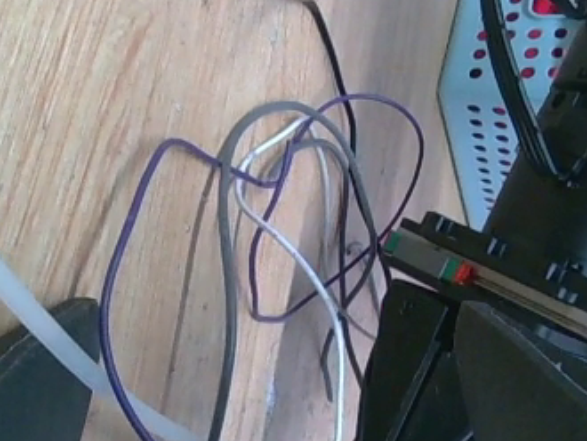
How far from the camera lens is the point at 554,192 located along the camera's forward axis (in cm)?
21.8

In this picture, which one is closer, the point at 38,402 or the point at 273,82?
the point at 38,402

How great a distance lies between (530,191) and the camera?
0.223 metres

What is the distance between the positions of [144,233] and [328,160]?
4.79 inches

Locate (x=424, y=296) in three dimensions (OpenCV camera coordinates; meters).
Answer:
(0.040, 0.023, 0.215)

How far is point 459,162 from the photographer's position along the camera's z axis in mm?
493

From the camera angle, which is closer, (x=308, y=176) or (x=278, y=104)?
(x=278, y=104)

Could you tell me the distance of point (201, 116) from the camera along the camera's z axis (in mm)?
192

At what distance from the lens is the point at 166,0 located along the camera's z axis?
0.172m

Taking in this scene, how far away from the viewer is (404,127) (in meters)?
0.379

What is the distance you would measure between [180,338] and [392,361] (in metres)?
0.066

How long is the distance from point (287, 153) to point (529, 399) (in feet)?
0.461

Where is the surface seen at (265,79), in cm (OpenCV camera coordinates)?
(-0.9, -4.5, 22.5)

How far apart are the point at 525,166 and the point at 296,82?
0.272 ft

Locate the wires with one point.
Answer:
(251, 175)

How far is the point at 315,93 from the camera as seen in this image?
10.35 inches

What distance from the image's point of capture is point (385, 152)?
349 mm

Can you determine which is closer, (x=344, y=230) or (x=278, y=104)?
(x=278, y=104)
